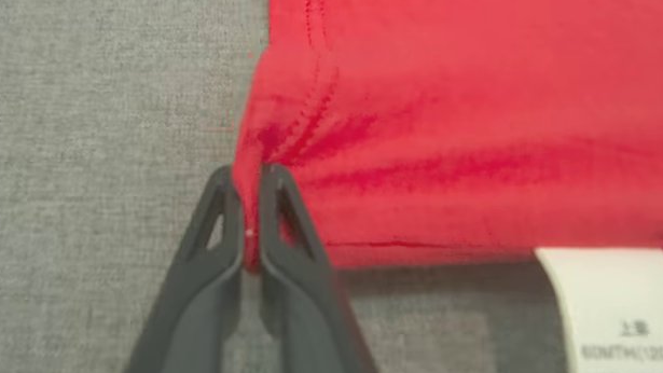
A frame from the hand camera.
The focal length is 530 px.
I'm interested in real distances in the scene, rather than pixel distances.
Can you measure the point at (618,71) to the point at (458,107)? 2.3 inches
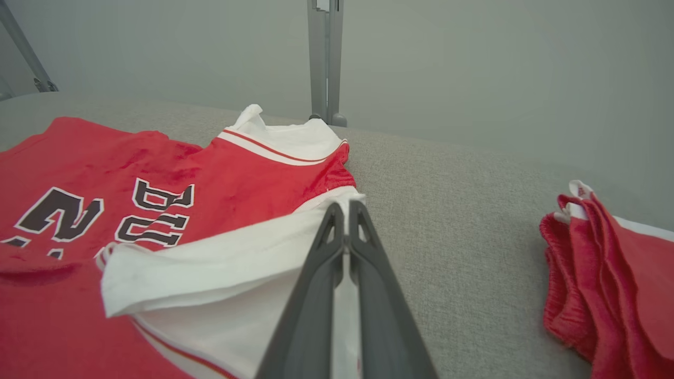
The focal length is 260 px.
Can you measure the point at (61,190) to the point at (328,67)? 21.1 inches
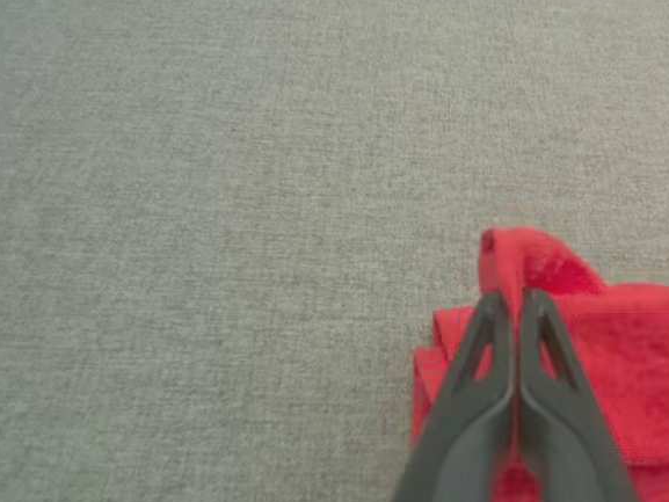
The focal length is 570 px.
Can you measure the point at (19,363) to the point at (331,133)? 4.4 inches
